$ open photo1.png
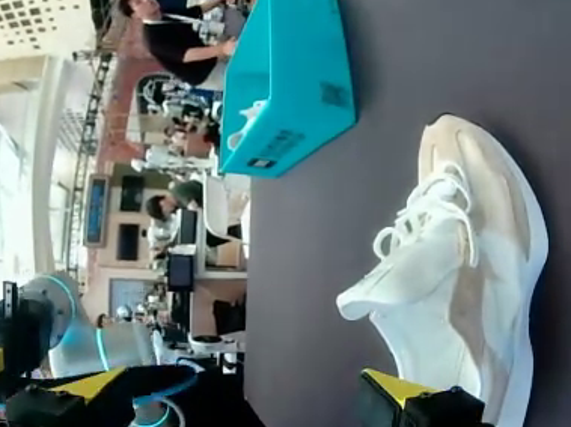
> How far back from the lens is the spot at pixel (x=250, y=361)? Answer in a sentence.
The spot at pixel (x=250, y=361) has a depth from the camera of 0.862 metres.
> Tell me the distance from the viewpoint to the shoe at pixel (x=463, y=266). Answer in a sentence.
From where the picture was taken, the shoe at pixel (x=463, y=266) is about 0.172 metres away.
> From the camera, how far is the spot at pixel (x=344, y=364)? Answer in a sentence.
The scene depth at the spot at pixel (x=344, y=364) is 0.439 metres.
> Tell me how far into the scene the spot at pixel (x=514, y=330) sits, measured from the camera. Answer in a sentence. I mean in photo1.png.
Relative to the camera, the spot at pixel (x=514, y=330) sits at a depth of 0.175 metres.
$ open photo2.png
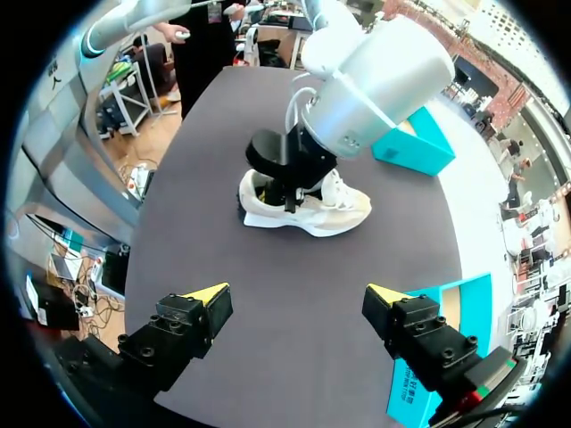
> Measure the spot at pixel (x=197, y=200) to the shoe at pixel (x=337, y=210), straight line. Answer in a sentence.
The segment joining the spot at pixel (x=197, y=200) and the shoe at pixel (x=337, y=210) has a length of 0.313 metres.
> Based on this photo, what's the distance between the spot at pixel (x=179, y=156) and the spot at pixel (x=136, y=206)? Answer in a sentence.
Between the spot at pixel (x=179, y=156) and the spot at pixel (x=136, y=206), the distance is 0.472 metres.
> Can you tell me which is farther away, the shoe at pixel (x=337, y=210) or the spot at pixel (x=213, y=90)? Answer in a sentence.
From the camera's viewpoint, the farther of the shoe at pixel (x=337, y=210) and the spot at pixel (x=213, y=90) is the spot at pixel (x=213, y=90).
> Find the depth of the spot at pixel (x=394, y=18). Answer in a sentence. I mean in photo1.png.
The distance between the lens and the spot at pixel (x=394, y=18) is 0.377 metres.
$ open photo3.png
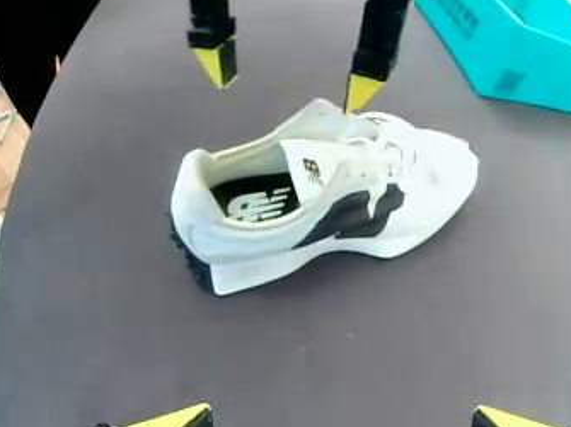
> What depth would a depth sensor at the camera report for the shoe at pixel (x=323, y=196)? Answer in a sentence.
The estimated depth of the shoe at pixel (x=323, y=196) from the camera is 0.237 metres.
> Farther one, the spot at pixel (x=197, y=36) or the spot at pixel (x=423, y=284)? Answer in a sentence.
Of the two, the spot at pixel (x=197, y=36) and the spot at pixel (x=423, y=284), the farther is the spot at pixel (x=423, y=284).
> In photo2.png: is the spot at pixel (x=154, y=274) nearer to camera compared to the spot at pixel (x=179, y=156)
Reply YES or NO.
YES.
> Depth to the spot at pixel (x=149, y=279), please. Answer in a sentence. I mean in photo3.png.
The spot at pixel (x=149, y=279) sits 0.307 metres from the camera.
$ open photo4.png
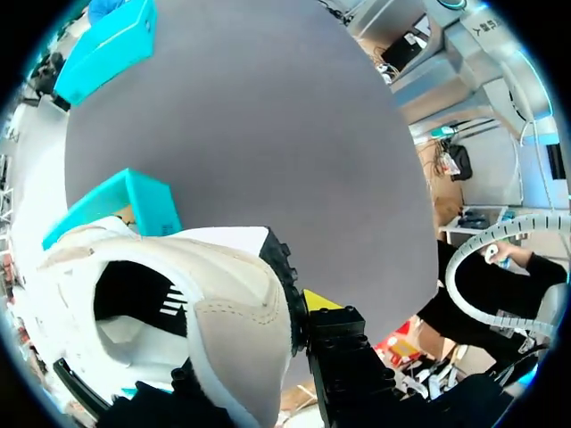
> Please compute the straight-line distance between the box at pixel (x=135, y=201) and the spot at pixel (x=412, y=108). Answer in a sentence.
In the real scene, the box at pixel (x=135, y=201) and the spot at pixel (x=412, y=108) are separated by 0.983 metres, point to point.
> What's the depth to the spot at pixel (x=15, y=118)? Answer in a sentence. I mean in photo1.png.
From the lens, the spot at pixel (x=15, y=118) is about 5.367 metres away.
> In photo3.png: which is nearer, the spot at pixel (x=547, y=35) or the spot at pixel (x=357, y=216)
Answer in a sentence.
Of the two, the spot at pixel (x=547, y=35) and the spot at pixel (x=357, y=216), the one nearest the camera is the spot at pixel (x=357, y=216).
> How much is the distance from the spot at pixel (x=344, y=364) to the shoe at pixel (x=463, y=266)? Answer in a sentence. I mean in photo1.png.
The spot at pixel (x=344, y=364) and the shoe at pixel (x=463, y=266) are 0.333 metres apart.
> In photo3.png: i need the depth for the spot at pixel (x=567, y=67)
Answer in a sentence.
The spot at pixel (x=567, y=67) lies at roughly 0.381 metres from the camera.
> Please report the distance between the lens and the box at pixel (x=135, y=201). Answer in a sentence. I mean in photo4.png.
Judging by eye, the box at pixel (x=135, y=201) is 0.170 metres from the camera.
